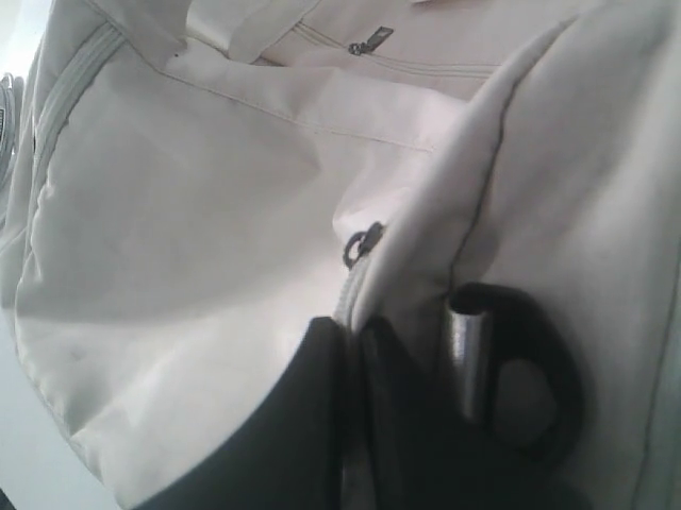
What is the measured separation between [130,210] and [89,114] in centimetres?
6.7

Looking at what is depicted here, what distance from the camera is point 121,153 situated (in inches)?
13.51

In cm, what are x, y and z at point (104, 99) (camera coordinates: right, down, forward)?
(-15.1, -8.4, 34.0)

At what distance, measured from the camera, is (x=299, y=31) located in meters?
0.390

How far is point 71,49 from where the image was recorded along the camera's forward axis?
1.096 ft

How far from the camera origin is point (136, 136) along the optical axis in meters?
0.343

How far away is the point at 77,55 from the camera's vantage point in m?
0.335

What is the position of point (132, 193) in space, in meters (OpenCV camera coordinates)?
(-0.134, -0.023, 0.343)

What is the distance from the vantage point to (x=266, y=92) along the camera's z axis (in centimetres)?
34.2

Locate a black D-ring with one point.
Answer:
(521, 394)

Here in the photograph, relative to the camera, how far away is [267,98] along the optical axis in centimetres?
34.0

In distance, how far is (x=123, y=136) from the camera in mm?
343
